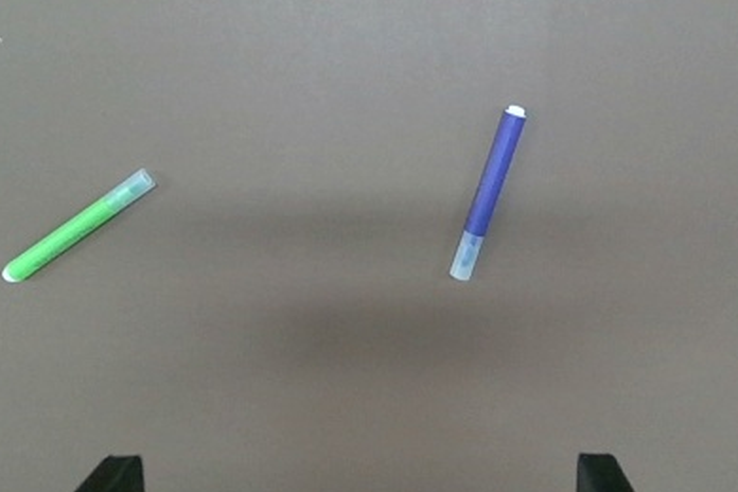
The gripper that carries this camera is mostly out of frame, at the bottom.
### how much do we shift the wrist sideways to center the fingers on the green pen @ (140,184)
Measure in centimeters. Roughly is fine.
19 centimeters to the left

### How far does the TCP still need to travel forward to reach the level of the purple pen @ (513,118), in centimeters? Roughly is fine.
36 centimeters

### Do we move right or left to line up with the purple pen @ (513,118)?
right

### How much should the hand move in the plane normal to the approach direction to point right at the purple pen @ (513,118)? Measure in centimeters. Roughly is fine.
8 centimeters to the right, 8 centimeters up

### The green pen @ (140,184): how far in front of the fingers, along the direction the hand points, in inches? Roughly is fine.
15 inches

